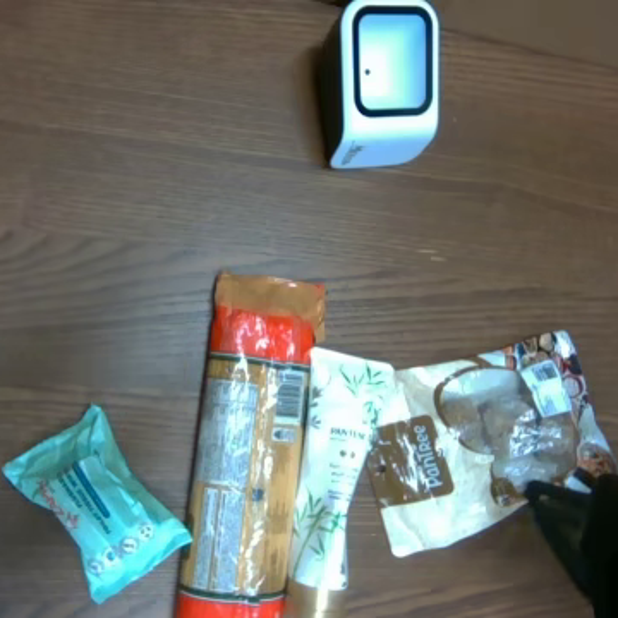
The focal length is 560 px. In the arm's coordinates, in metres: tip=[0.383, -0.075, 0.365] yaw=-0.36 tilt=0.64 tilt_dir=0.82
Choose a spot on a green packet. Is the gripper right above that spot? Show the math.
Green packet: pixel (72, 478)
Where the gripper would land: (141, 408)
Offset right in the image ≈ -0.049 m
Offset up in the image ≈ -0.047 m
Image right, in the arm's axes = (cos(yaw), sin(yaw)) = (cos(-0.36), sin(-0.36)) = (0.936, -0.352)
Image up, in the arm's axes = (-sin(yaw), cos(yaw)) = (0.352, 0.936)
Move = offset right × image right + offset up × image up = -0.049 × (0.936, -0.352) + (-0.047) × (0.352, 0.936) = (-0.062, -0.027) m
Goal = tip + move = (0.383, -0.075) + (-0.062, -0.027) = (0.321, -0.102) m
Distance to move = √((-0.062)² + (-0.027)²) = 0.068 m
Lined up (within 0.02 m)? 0.068 ≥ 0.02, so no
